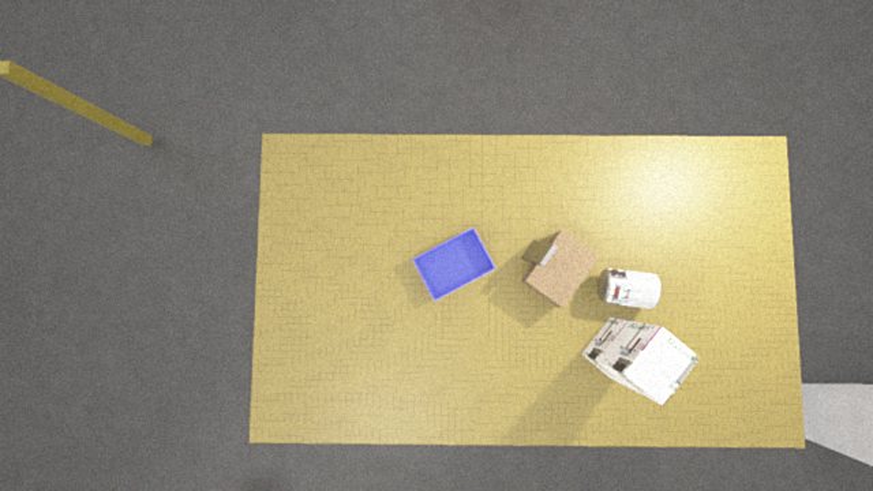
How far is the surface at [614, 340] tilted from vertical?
0°
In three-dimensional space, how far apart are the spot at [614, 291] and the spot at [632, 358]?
190 millimetres
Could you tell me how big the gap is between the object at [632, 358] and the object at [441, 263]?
264 millimetres
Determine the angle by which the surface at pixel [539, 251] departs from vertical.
19°
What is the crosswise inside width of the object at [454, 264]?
95 millimetres
